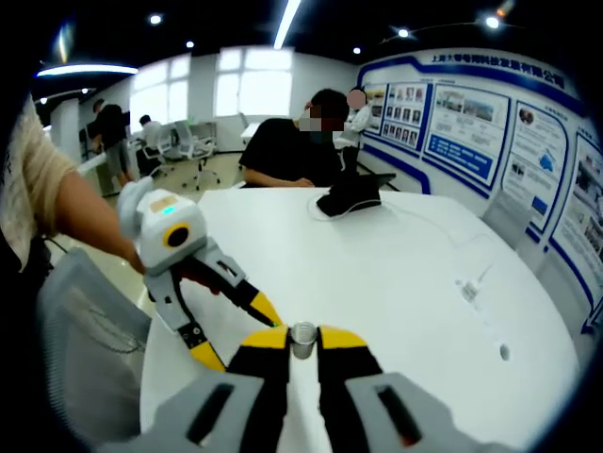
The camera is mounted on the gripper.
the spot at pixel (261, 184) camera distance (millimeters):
938
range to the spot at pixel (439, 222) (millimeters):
576
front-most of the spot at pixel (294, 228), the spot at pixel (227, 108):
spot at pixel (294, 228)
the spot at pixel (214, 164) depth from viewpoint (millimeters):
3459
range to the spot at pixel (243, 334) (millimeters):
231
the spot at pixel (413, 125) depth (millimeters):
2264
